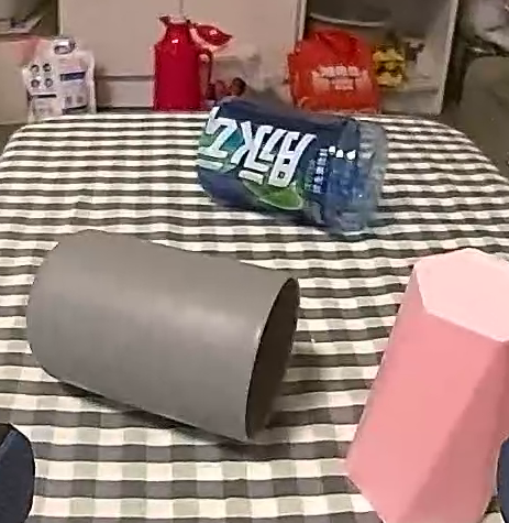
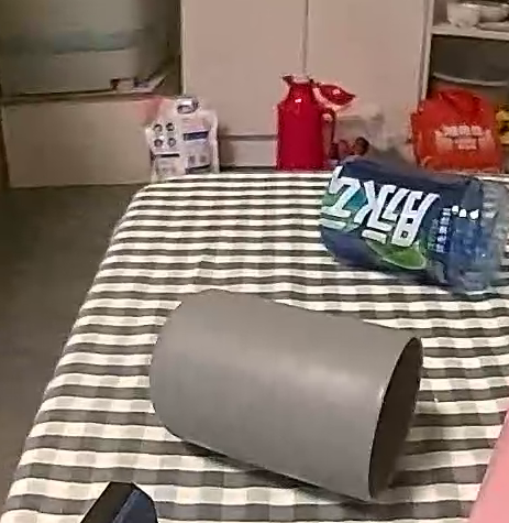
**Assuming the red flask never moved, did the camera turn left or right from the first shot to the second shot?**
left

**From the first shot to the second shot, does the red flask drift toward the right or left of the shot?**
right

